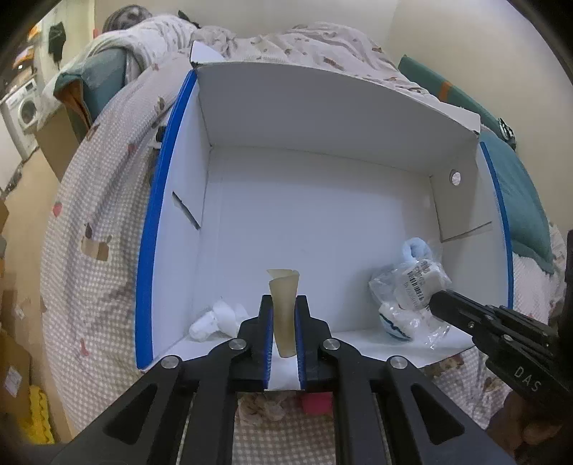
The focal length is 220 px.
**Question:** Please tell me whether the spot at pixel (147,264) or the spot at pixel (339,107) is farther from the camera. Use a full sentence.
**Answer:** When the spot at pixel (147,264) and the spot at pixel (339,107) are compared by camera distance, the farther is the spot at pixel (339,107).

**Question:** Please compute the straight-line distance between the spot at pixel (129,304) and the spot at pixel (339,107). In mm, please. Reply in plain English.
**Answer:** Straight-line distance, the spot at pixel (129,304) to the spot at pixel (339,107): 299 millimetres.

**Question:** Give me the range from the camera to the spot at pixel (129,304). In mm, please. Use a full sentence.
**Answer:** The spot at pixel (129,304) has a depth from the camera of 189 millimetres.

**Question:** What's the depth to the spot at pixel (248,300), in mm? Use a full sentence.
**Answer:** Relative to the camera, the spot at pixel (248,300) sits at a depth of 212 millimetres.

**Question:** In this picture, how far from the camera is the spot at pixel (202,143), in mm? Use a full sentence.
**Answer:** The spot at pixel (202,143) has a depth from the camera of 199 millimetres.

**Question:** Which one is closer up, the spot at pixel (325,401) or the spot at pixel (339,309)? Use a full sentence.
**Answer:** Looking at the spot at pixel (325,401) and the spot at pixel (339,309), the camera sits closer to the spot at pixel (325,401).

